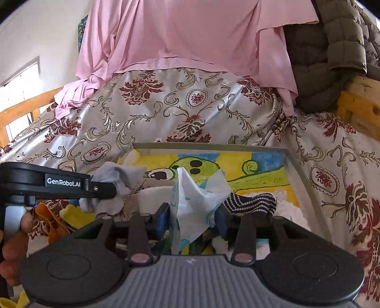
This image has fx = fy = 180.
Q: If I drew a straight line from the black-and-white striped sock located at column 249, row 201 to the white-and-blue patterned cloth located at column 197, row 196, how long would it be?
A: around 9.6 cm
Q: Tell me how far into the scene the black-and-white striped sock located at column 249, row 201 sits, measured from the camera.
A: around 19.2 cm
Q: which of the white-and-blue patterned cloth located at column 197, row 196 and the point at column 64, row 126 does the camera see from farther away
A: the point at column 64, row 126
Q: Given the point at column 103, row 183 and the point at column 330, row 96, return the one farther from the camera.
A: the point at column 330, row 96
